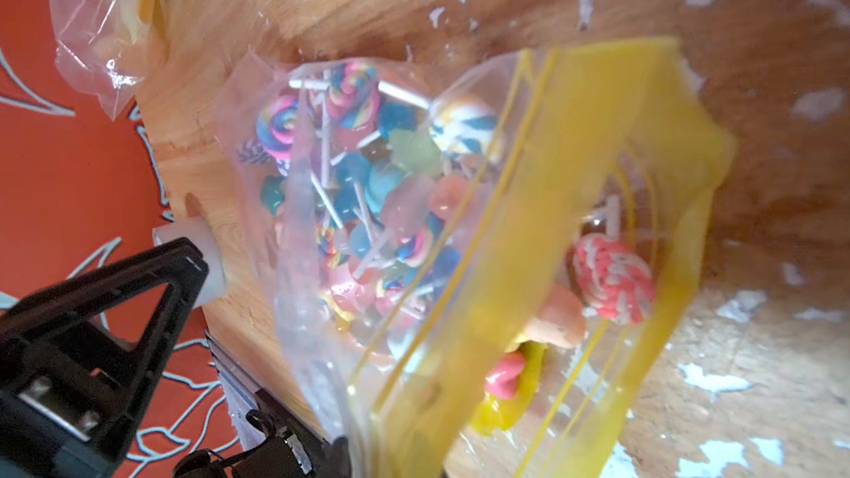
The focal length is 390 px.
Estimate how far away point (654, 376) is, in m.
0.115
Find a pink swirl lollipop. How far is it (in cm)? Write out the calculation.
Position in the image: (613, 277)
Opposite edges: (589, 304), (635, 253)
Apparent size = sqrt((635 - 589)^2 + (304 - 253)^2) = 69 px
Actual size: about 1.7 cm
Distance = focal length * actual size / apparent size = 390 * 1.7 / 69 = 9.6 cm
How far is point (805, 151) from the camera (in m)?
0.080
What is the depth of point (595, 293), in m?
0.103
